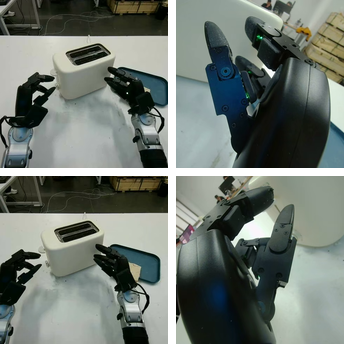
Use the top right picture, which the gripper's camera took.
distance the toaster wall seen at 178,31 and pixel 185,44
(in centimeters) About 1.9 cm apart.
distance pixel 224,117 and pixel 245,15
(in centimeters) About 16.9 cm apart.
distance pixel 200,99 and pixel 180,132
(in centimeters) About 6.0 cm apart.
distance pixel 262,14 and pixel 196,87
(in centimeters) About 17.7 cm apart.
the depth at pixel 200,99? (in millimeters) It's 189 mm away.
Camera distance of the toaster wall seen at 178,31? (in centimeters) 15.2 cm, roughly.
